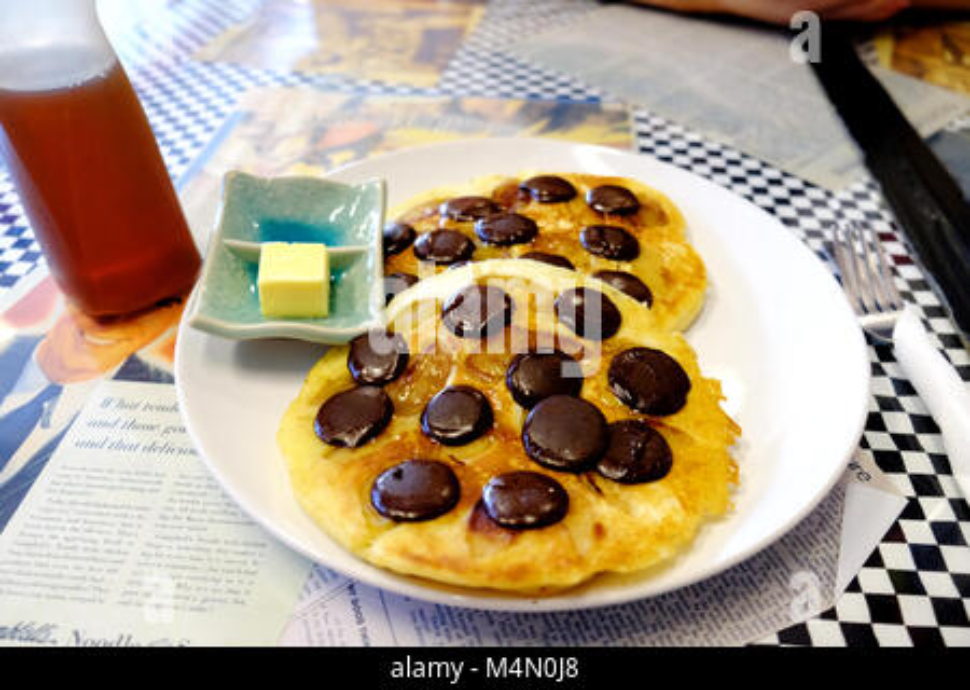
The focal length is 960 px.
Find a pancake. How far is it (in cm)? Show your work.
Pixel: (511, 432)
Opposite edges: (279, 432), (736, 436)
Size in pixels = sqrt((736 - 279)**2 + (436 - 432)**2) = 457 px
Real size ~ 14.7 cm
Depth = focal length * real size / size in pixels = 960 * 14.7 / 457 = 30.9 cm
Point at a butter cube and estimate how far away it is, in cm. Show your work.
Pixel: (294, 281)
Opposite edges: (285, 242), (302, 318)
Size in pixels = sqrt((302 - 285)**2 + (318 - 242)**2) = 78 px
Real size ~ 2.8 cm
Depth = focal length * real size / size in pixels = 960 * 2.8 / 78 = 34.5 cm
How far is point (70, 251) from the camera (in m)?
0.363
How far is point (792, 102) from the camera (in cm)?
56.5
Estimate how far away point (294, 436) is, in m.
0.315
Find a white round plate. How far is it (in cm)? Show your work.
Pixel: (731, 339)
Opposite edges: (182, 410), (861, 352)
Size in pixels = sqrt((861 - 182)**2 + (410 - 352)**2) = 681 px
Real size ~ 24.7 cm
Depth = focal length * real size / size in pixels = 960 * 24.7 / 681 = 34.8 cm
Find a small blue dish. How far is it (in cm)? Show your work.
Pixel: (294, 223)
Opposite edges: (197, 287), (382, 225)
Size in pixels = sqrt((382 - 197)**2 + (287 - 225)**2) = 195 px
Real size ~ 7.7 cm
Depth = focal length * real size / size in pixels = 960 * 7.7 / 195 = 37.9 cm
